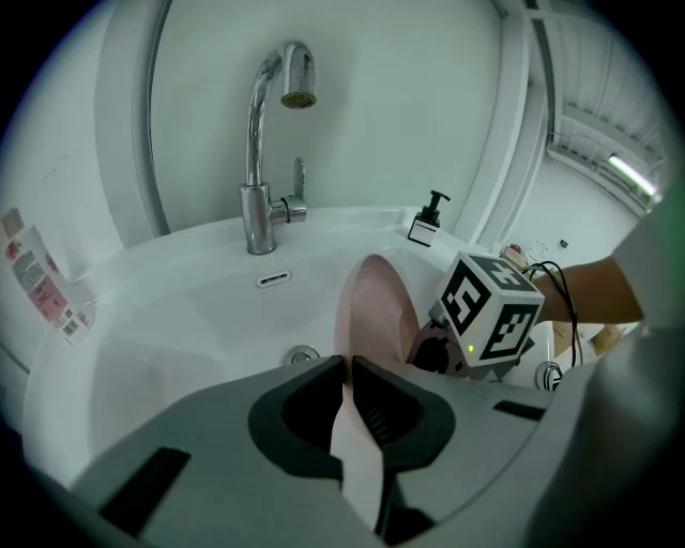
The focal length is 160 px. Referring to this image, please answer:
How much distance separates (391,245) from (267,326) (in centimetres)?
30.6

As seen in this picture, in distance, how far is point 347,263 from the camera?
310 millimetres

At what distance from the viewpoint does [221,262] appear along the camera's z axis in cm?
21.6

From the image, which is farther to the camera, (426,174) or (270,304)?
(426,174)

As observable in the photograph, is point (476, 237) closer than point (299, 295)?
No

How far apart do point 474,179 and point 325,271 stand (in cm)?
127.2

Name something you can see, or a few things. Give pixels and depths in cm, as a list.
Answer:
- small pump bottle (428, 219): 36.9 cm
- chrome tap (257, 214): 20.5 cm
- drain (300, 354): 26.0 cm

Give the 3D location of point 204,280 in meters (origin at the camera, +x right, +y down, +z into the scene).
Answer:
(-0.196, 0.009, 0.185)

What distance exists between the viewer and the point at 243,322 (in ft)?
0.766

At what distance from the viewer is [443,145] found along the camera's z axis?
0.548 meters

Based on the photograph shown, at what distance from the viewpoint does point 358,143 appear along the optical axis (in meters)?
0.406

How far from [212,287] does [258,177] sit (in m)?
0.164

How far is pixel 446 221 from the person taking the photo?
95.7 centimetres

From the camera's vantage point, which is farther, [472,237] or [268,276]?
[472,237]

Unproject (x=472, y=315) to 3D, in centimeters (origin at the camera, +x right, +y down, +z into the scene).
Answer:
(9.9, 3.2, 10.5)

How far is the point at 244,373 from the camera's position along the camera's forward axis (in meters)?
0.217

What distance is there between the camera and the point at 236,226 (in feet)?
0.811

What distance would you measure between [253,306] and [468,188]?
1343mm
